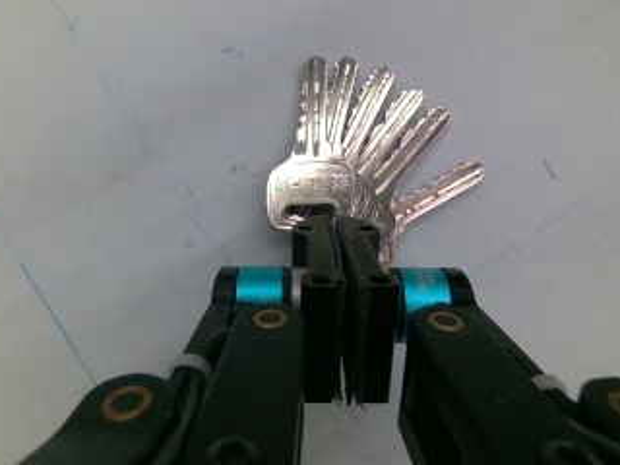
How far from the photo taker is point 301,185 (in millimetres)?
118

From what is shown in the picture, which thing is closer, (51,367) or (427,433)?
(427,433)

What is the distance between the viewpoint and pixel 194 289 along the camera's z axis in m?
0.121

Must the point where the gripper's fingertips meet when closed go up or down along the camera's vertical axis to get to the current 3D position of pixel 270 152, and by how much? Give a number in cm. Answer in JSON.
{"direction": "up", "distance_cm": 3.1}

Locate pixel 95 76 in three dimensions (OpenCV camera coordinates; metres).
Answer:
(-0.065, -0.047, 0.124)

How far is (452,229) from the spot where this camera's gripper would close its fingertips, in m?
0.036

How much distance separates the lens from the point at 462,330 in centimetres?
6.8

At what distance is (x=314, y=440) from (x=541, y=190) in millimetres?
94

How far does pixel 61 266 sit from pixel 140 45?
0.231ft

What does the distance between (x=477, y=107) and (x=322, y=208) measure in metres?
0.055

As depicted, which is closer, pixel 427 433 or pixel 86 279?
pixel 427 433

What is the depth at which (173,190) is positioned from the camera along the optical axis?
4.80 inches

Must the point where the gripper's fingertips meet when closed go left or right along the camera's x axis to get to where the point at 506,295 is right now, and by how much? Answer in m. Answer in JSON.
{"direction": "right", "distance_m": 0.050}

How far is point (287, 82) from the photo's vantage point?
122 mm

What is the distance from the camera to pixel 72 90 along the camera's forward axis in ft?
0.406

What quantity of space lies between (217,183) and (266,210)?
0.016 m

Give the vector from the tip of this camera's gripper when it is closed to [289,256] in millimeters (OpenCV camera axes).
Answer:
(-10, -1, 2)

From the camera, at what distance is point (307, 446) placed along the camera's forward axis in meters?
0.118

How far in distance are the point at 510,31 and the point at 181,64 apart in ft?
0.311

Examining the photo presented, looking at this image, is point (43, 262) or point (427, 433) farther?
point (43, 262)

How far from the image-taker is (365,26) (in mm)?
121

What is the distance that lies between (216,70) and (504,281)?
0.102 meters

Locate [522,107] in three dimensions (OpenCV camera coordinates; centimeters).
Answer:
(5.9, -3.5, 11.9)

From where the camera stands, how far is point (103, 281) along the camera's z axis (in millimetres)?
122

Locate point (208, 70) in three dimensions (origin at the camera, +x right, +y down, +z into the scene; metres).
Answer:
(-0.030, -0.048, 0.123)
